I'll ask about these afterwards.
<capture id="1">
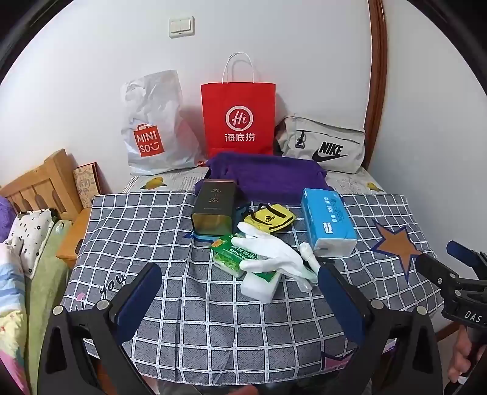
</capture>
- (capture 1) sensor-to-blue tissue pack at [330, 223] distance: 0.32 metres
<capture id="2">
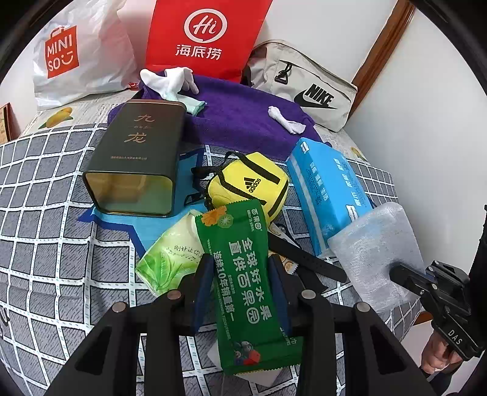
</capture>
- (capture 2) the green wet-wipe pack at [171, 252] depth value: 0.13 metres
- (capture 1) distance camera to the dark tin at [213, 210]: 0.35 metres
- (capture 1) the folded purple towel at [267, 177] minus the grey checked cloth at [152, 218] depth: 0.13 metres
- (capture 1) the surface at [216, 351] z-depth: 0.21 metres
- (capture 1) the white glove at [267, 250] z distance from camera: 0.28 metres
